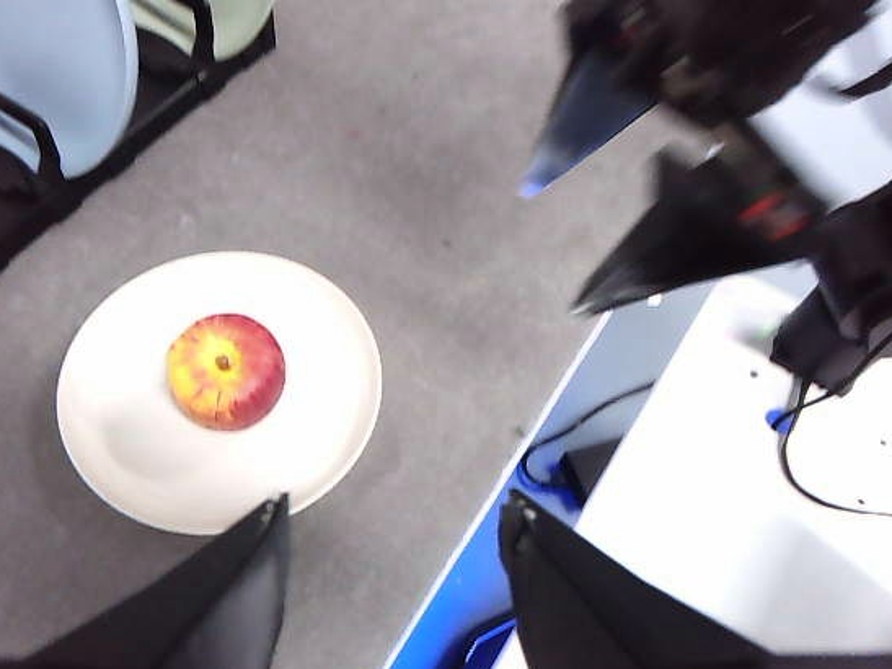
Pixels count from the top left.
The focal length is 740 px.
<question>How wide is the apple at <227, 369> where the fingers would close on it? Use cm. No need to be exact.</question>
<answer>Roughly 7 centimetres</answer>
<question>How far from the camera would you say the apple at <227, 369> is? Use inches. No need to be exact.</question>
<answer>Roughly 18 inches</answer>
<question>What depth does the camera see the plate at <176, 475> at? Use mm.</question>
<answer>Roughly 460 millimetres</answer>
